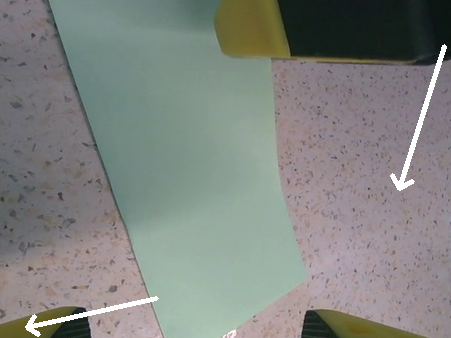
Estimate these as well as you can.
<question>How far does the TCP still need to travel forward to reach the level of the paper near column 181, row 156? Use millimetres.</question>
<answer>roughly 105 mm</answer>
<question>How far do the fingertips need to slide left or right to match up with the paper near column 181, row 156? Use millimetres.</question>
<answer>8 mm left</answer>
